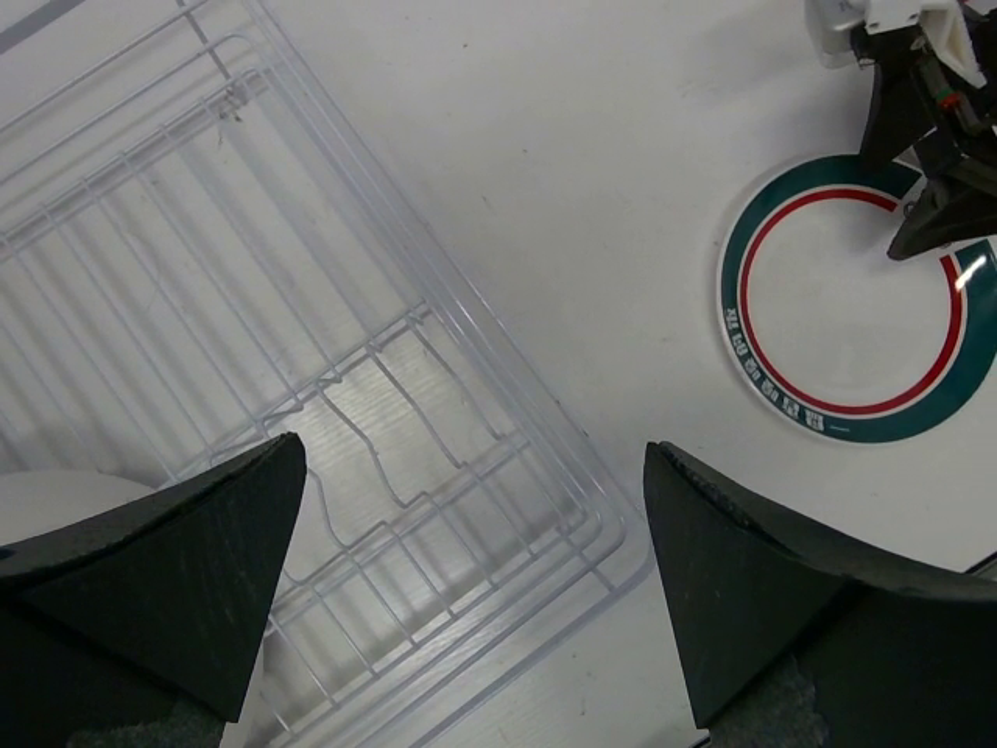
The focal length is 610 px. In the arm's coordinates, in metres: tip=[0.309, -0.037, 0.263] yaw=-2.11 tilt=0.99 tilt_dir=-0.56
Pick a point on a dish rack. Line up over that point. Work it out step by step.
Dish rack: at (223, 281)
Spot straight below the gripper: (474, 446)
Gap right in the picture ~ -0.169 m
Gap up in the picture ~ 0.107 m
Picture right, in the arm's axes = (cos(yaw), sin(yaw)) = (cos(-2.11), sin(-2.11)) = (-0.513, -0.858)
Picture up, in the arm's axes = (-sin(yaw), cos(yaw)) = (0.858, -0.513)
Move = gap right * picture right + gap up * picture up = -0.169 * (-0.513, -0.858) + 0.107 * (0.858, -0.513) = (0.179, 0.090) m
Goal = tip + move = (0.309, -0.037) + (0.179, 0.090) = (0.488, 0.053) m
Length of the move = sqrt(0.179**2 + 0.090**2) = 0.200 m
Lined up before the move (within 0.02 m)? 0.200 >= 0.02, so no
